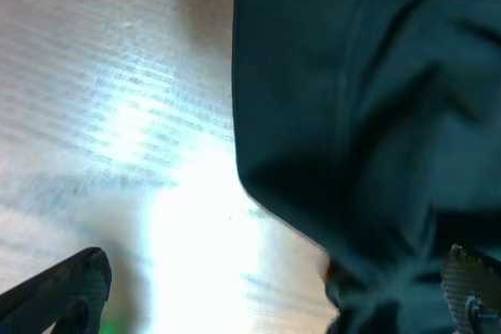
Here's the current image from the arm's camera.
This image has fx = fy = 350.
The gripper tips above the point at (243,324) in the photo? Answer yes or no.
yes
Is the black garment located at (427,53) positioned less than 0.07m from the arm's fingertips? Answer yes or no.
no
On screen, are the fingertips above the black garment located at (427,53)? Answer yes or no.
no
